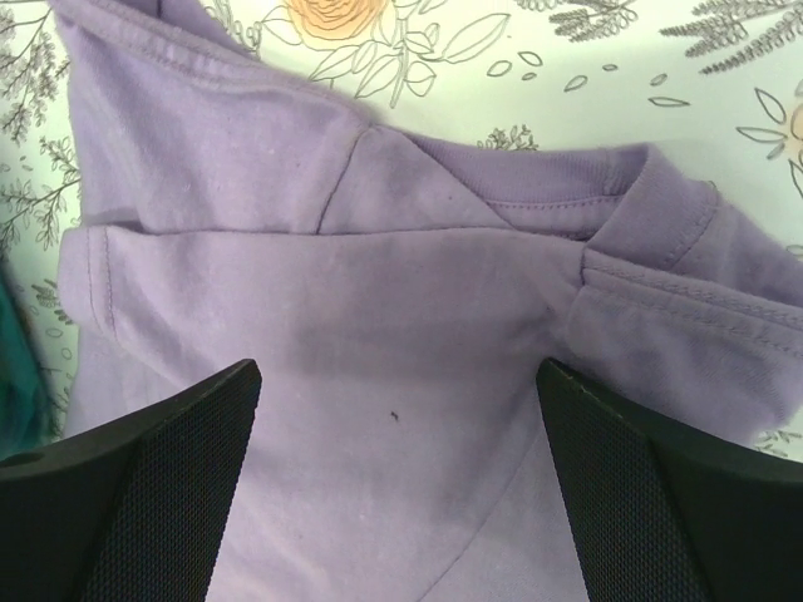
How far forward of the tool tip is the purple fabric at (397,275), along the tool axis?
About 0.9 in.

